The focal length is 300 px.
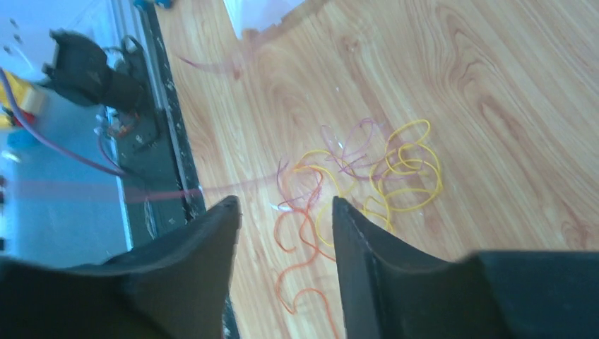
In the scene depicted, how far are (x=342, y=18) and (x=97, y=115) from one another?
49.2 cm

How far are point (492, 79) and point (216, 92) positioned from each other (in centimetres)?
35.5

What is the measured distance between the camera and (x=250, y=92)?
428 millimetres

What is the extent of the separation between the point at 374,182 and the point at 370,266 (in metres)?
0.271

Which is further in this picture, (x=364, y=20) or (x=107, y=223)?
(x=107, y=223)

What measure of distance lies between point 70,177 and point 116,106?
210mm

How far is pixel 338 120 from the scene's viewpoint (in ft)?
1.184

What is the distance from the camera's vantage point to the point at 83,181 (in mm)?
567

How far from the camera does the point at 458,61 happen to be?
1.022ft

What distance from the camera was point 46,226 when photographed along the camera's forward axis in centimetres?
59.7

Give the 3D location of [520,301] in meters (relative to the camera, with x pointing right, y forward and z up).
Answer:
(0.023, 0.030, -0.014)

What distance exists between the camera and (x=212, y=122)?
45.1cm

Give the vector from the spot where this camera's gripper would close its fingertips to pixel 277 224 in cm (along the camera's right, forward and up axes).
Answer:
(-1.8, 22.5, -5.2)

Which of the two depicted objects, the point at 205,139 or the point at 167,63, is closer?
the point at 205,139

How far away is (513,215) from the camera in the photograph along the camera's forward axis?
270 millimetres

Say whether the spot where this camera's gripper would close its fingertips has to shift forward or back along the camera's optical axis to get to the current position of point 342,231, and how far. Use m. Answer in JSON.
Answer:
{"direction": "back", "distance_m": 0.038}

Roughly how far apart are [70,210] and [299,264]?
0.485 metres

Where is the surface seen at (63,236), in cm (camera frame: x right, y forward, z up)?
(-43.8, 56.5, -13.0)

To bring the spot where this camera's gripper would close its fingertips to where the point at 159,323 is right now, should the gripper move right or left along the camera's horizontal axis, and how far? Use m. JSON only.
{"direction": "left", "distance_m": 0.024}

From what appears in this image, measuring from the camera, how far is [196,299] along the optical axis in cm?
8.5

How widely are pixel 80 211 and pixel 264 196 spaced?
1.298 feet

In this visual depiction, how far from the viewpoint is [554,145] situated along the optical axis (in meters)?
0.264

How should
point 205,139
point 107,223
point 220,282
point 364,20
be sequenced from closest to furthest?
point 220,282 → point 364,20 → point 205,139 → point 107,223

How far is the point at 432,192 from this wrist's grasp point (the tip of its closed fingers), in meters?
0.209

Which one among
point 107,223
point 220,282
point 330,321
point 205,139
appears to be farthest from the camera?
point 107,223

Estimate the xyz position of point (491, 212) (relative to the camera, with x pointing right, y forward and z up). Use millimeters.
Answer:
(180, 277, -41)

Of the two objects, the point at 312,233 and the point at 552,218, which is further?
the point at 312,233
